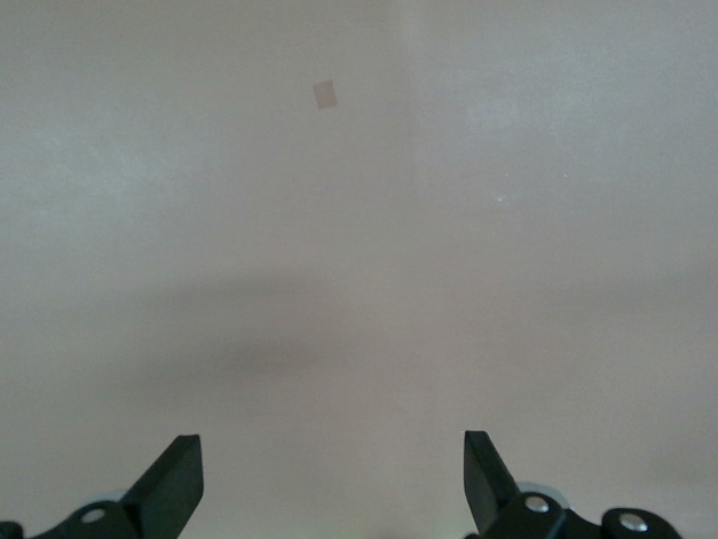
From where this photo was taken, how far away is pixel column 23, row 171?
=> 55.6 cm
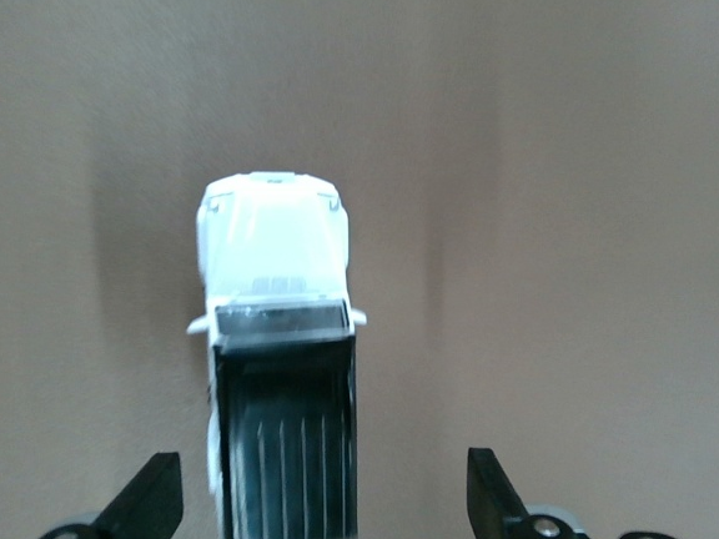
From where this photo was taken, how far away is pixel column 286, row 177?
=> 16.8 cm
